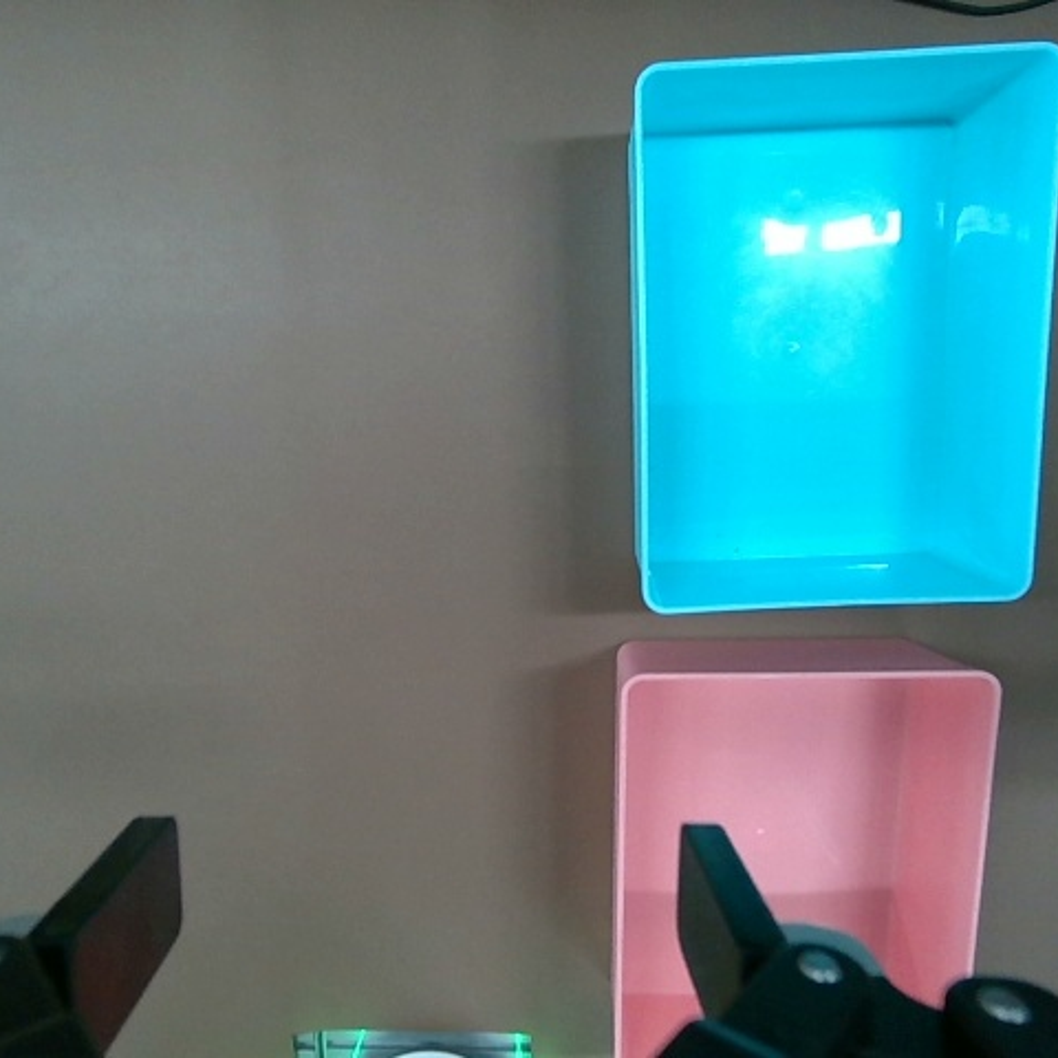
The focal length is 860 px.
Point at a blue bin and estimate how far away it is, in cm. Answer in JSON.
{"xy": [840, 333], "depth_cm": 59.8}
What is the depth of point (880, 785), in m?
0.649
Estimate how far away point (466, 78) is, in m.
0.570
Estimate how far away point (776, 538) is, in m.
0.625
